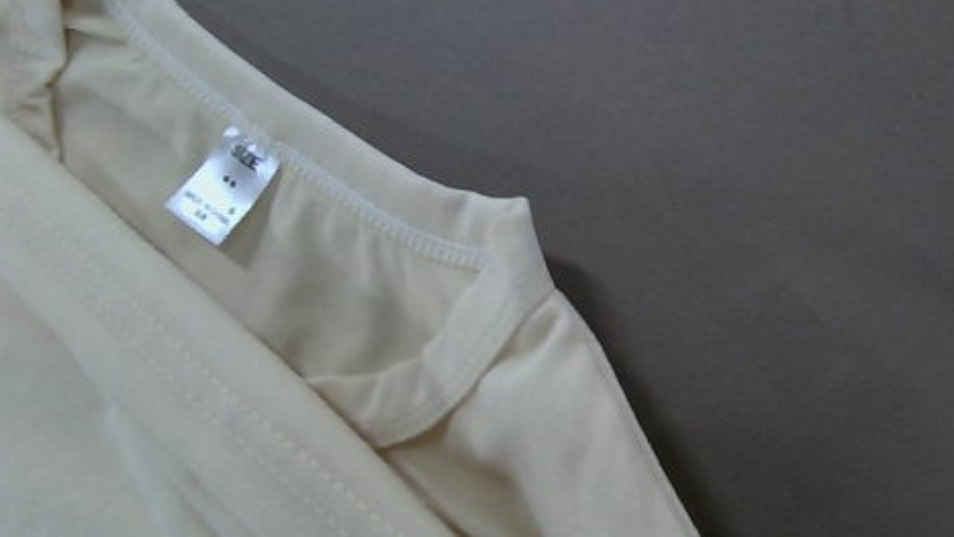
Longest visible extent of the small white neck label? Around 2.7 centimetres, longest side.
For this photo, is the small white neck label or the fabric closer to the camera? Should be the fabric.
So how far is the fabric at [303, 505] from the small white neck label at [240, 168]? That's roughly 8.7 centimetres.
